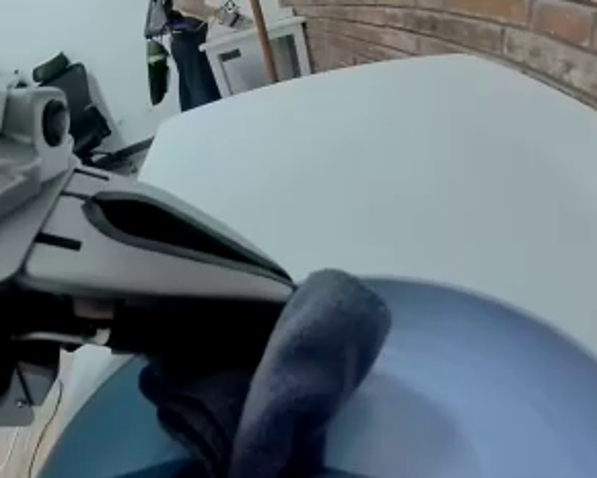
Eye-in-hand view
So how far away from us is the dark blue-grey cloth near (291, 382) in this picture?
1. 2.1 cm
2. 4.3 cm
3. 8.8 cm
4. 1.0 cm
3. 8.8 cm

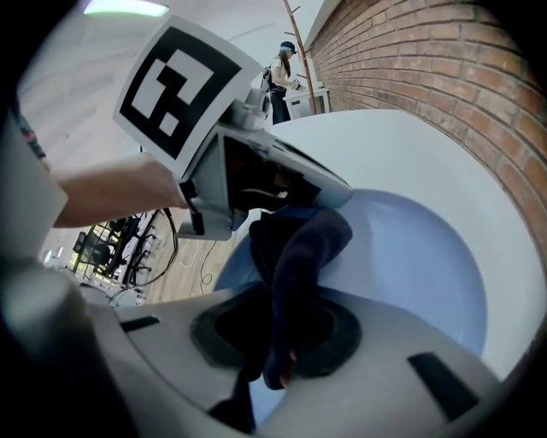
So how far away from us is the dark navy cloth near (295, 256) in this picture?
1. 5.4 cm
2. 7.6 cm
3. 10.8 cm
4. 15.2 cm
2. 7.6 cm

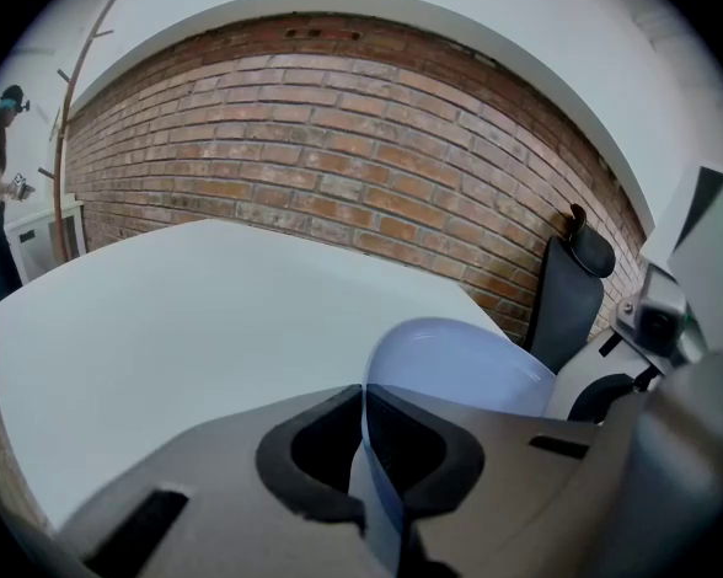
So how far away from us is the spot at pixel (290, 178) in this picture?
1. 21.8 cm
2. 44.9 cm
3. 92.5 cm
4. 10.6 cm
2. 44.9 cm

